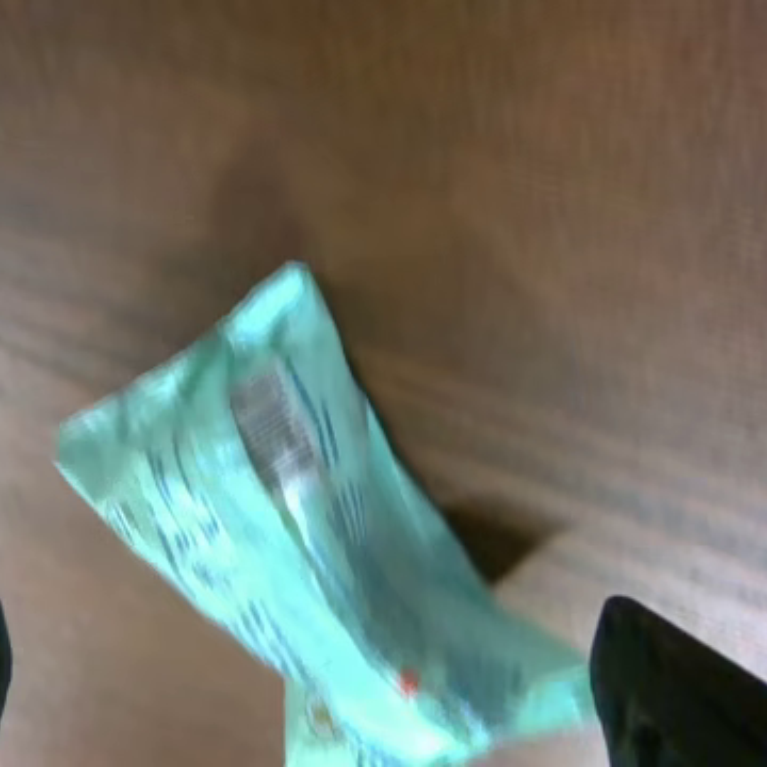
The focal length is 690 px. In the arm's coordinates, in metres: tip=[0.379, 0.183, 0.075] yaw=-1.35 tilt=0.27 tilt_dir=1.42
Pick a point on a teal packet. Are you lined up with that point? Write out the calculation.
Teal packet: at (299, 557)
Spot straight below the gripper: (333, 530)
Offset right in the picture ≈ -0.005 m
Offset up in the picture ≈ -0.005 m
Picture right, in the arm's axes = (cos(yaw), sin(yaw)) = (cos(-1.35), sin(-1.35)) = (0.219, -0.976)
Picture up, in the arm's axes = (-sin(yaw), cos(yaw)) = (0.976, 0.219)
Move = offset right × picture right + offset up × picture up = -0.005 × (0.219, -0.976) + (-0.005) × (0.976, 0.219) = (-0.006, 0.004) m
Goal = tip + move = (0.379, 0.183) + (-0.006, 0.004) = (0.373, 0.187) m
Length of the move = √((-0.006)² + 0.004²) = 0.007 m
Lined up (within 0.02 m)? 0.007 < 0.02, so yes
